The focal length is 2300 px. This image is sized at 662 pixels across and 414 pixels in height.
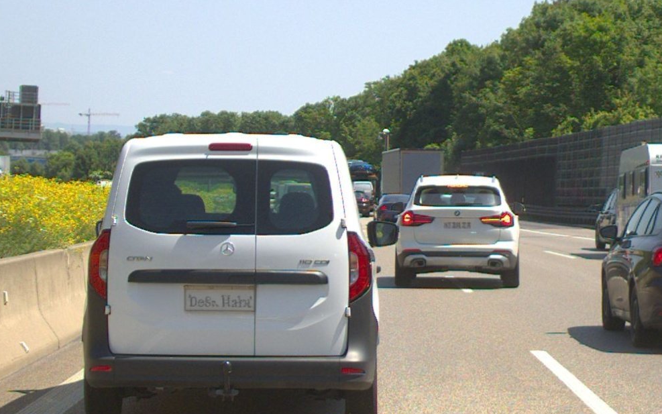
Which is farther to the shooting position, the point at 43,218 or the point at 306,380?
the point at 43,218

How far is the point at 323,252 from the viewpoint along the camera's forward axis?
12827 millimetres

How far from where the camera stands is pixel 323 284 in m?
12.9

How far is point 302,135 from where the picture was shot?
13.1 metres

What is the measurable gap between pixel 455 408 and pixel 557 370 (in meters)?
3.35

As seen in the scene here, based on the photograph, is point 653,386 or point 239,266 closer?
point 239,266

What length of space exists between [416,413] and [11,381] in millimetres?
3279

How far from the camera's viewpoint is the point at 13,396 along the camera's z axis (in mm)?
15726

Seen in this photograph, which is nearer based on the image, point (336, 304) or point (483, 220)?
point (336, 304)

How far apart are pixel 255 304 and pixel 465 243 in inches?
803

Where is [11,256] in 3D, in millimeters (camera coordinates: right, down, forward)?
(-2863, 442, 20664)

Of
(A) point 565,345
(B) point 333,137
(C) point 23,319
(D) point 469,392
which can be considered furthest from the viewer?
(A) point 565,345

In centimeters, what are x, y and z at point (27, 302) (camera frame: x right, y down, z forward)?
(-242, 75, 1840)

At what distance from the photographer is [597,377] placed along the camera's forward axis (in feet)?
59.1

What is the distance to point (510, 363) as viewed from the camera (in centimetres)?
1937

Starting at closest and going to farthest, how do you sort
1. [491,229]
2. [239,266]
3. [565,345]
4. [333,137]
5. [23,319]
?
[239,266] < [333,137] < [23,319] < [565,345] < [491,229]

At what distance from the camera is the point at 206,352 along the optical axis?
42.0ft

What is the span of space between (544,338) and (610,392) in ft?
19.4

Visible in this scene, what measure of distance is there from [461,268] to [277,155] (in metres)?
21.2

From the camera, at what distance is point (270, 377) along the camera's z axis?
12.7 metres

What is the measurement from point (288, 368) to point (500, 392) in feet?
13.3

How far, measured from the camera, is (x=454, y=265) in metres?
33.4

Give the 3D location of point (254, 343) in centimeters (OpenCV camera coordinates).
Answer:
(-43, 75, 1281)
